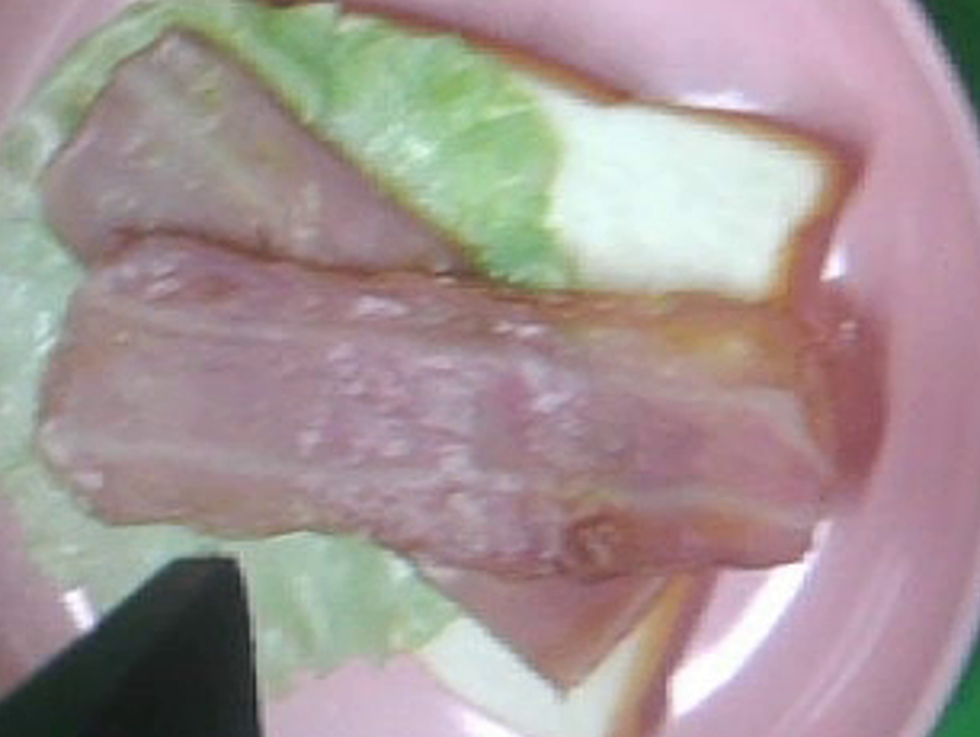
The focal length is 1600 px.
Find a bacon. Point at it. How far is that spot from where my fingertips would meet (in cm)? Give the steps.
Where the fingertips would meet: pixel (669, 655), depth ≈ 12.0 cm
Bacon: pixel (469, 424), depth ≈ 26.1 cm
Ahead = object depth - fingertip depth = 26.1 - 12.0 = 14.1 cm
Right of the fingertips ≈ -3.2 cm
Down from the fingertips ≈ -0.1 cm
Distance = √(ahead² + right² + down²) = √(14.1² + (-3.2)² + (-0.1)²) = 14.5 cm
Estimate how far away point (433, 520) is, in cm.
26.3
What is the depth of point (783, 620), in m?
0.27
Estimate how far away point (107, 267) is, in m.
0.27
